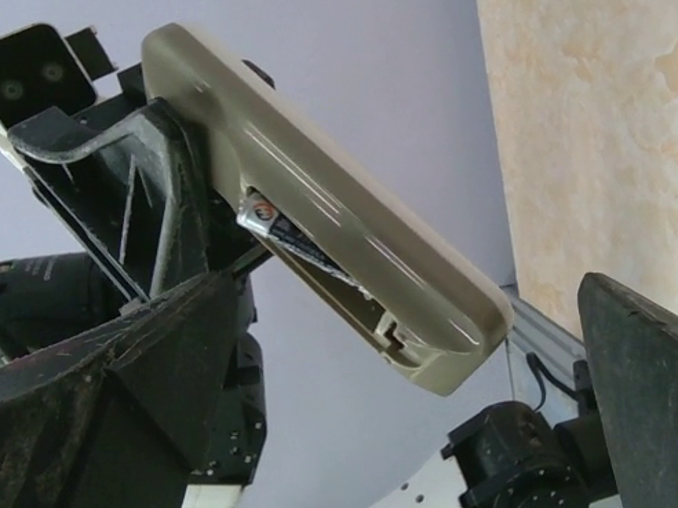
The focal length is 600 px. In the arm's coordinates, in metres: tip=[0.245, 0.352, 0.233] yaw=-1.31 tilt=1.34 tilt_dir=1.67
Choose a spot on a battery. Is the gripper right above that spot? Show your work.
Battery: at (262, 218)
Going straight down, the gripper lands at: (403, 282)
Gap right in the image ≈ -0.027 m
Gap up in the image ≈ 0.004 m
Image right, in the arm's axes = (cos(yaw), sin(yaw)) = (cos(-1.31), sin(-1.31)) = (0.258, -0.966)
Image up, in the arm's axes = (-sin(yaw), cos(yaw)) = (0.966, 0.258)
Move = gap right × image right + gap up × image up = -0.027 × (0.258, -0.966) + 0.004 × (0.966, 0.258) = (-0.003, 0.027) m
Target = tip + move = (0.245, 0.352) + (-0.003, 0.027) = (0.242, 0.379) m
Distance to move = √((-0.003)² + 0.027²) = 0.027 m
Lined up (within 0.02 m)? 0.027 ≥ 0.02, so no
